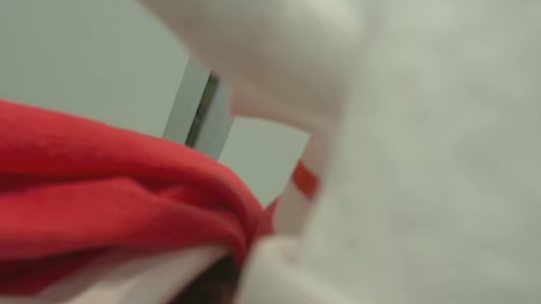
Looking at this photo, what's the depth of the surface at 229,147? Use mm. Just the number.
661
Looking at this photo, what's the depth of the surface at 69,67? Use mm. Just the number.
540
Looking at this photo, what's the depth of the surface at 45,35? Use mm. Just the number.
519
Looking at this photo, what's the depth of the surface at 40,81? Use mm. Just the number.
531
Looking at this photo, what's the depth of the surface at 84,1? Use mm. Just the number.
525
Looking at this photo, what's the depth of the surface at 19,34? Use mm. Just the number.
508
